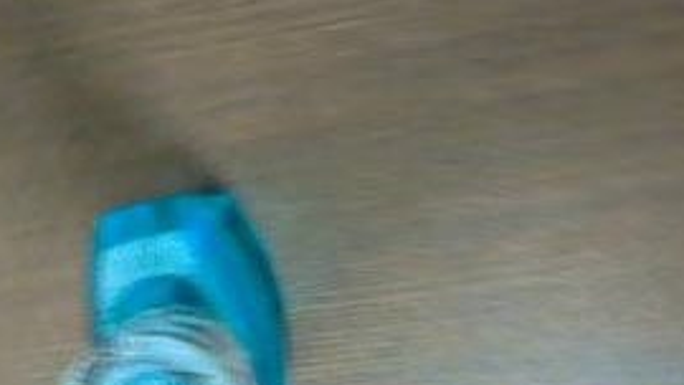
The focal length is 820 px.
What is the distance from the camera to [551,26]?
31.1 centimetres

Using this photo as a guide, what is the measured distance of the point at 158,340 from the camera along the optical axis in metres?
0.131

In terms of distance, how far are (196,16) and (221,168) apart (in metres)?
0.057

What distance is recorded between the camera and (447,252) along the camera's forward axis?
0.307 m

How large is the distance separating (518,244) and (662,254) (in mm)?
52

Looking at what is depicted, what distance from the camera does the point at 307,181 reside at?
0.997 feet

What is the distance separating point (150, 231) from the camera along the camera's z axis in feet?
0.558

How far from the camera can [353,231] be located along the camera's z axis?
305 mm

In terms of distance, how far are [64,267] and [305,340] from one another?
0.093 metres

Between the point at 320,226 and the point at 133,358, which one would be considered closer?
the point at 133,358

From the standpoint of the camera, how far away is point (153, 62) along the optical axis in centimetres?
30.0

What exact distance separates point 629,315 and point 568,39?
10.3 centimetres

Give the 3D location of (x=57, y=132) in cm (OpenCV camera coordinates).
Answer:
(-10.7, -2.2, 29.7)

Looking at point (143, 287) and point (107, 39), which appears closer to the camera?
point (143, 287)

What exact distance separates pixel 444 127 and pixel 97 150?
0.421ft

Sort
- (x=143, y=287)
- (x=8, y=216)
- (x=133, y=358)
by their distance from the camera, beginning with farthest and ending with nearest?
1. (x=8, y=216)
2. (x=143, y=287)
3. (x=133, y=358)

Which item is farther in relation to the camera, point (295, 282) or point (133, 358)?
point (295, 282)

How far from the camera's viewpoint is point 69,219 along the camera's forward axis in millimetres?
297

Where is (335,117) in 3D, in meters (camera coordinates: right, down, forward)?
(-0.003, -0.028, 0.305)

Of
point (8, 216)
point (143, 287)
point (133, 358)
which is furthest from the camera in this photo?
point (8, 216)

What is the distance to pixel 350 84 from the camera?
305 millimetres

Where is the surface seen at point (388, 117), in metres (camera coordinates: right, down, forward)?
(0.016, -0.028, 0.306)
